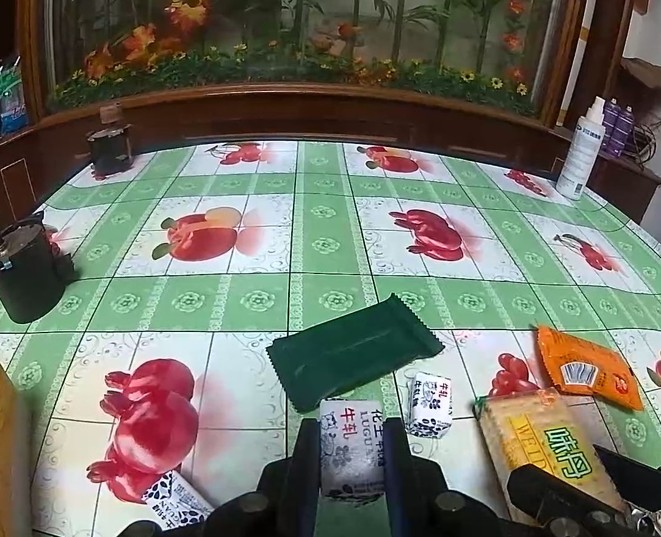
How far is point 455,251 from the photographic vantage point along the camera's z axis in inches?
12.74

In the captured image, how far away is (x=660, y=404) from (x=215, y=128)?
3.961 ft

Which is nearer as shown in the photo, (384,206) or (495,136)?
(384,206)

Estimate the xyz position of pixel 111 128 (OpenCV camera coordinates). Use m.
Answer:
(-0.291, -0.199, 0.417)

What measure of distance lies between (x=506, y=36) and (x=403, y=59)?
16.03 inches

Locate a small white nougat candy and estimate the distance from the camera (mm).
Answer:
(352, 446), 103 mm

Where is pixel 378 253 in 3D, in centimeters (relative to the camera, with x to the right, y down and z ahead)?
(3.9, -1.3, 30.9)

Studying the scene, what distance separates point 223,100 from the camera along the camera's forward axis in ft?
3.392

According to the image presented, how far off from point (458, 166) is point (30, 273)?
0.517m

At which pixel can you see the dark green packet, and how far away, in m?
(355, 351), 0.209 m

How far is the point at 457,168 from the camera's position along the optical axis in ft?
1.647

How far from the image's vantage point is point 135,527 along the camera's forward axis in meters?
0.058

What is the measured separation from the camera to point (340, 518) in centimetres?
13.9

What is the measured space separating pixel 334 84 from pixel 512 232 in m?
0.930

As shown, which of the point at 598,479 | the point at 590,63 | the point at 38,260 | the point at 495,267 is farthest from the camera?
the point at 590,63

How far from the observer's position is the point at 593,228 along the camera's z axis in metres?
0.430

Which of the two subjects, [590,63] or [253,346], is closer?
[253,346]

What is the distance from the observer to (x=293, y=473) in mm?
83

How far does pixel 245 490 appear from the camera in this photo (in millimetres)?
147
